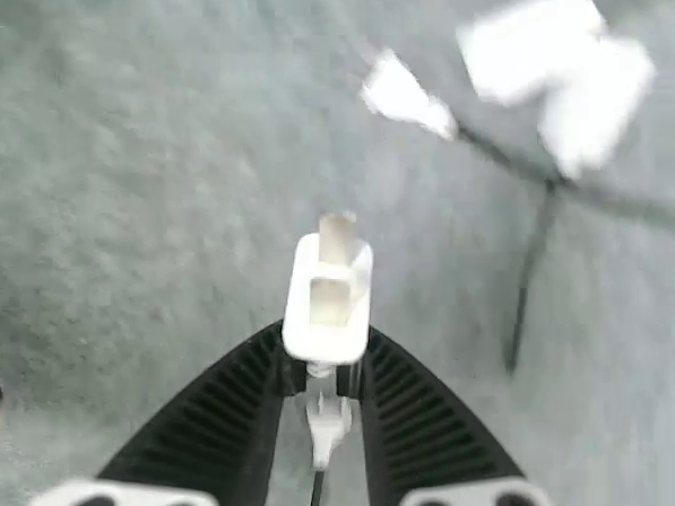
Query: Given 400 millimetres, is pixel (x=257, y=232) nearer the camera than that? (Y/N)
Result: Y
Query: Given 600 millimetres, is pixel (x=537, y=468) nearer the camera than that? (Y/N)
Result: Y
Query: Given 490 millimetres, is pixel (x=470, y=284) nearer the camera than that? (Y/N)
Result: Y
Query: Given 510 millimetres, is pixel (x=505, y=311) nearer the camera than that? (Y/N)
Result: Y
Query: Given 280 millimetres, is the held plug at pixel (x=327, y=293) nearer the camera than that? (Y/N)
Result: Y
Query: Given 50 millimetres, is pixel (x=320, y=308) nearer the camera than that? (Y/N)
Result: N
